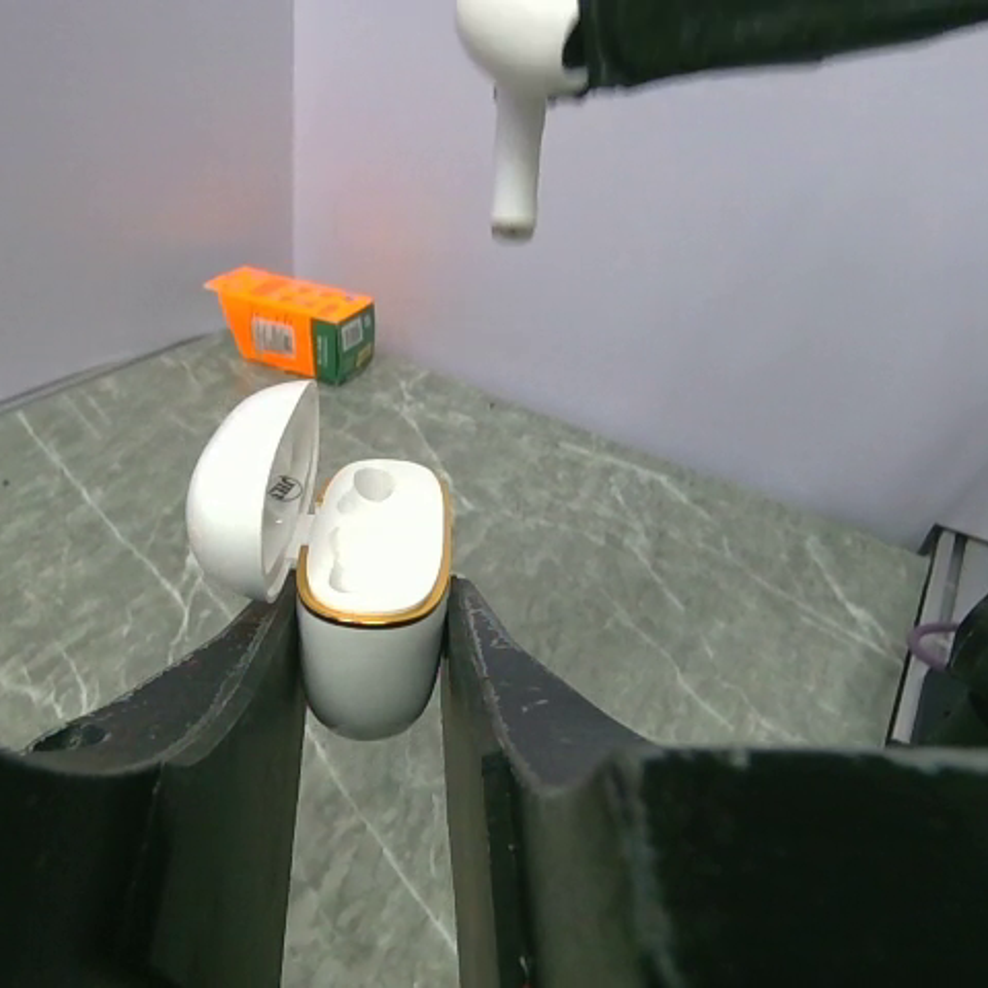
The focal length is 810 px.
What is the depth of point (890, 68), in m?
0.555
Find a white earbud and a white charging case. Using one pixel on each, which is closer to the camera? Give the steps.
White earbud: at (513, 40), depth ≈ 8.1 cm
White charging case: at (367, 546), depth ≈ 12.5 cm
Compare the depths: 8.1 < 12.5
Closer: white earbud
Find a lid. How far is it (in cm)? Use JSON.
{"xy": [254, 478], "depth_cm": 11.4}
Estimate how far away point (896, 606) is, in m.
0.581
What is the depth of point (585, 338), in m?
0.778
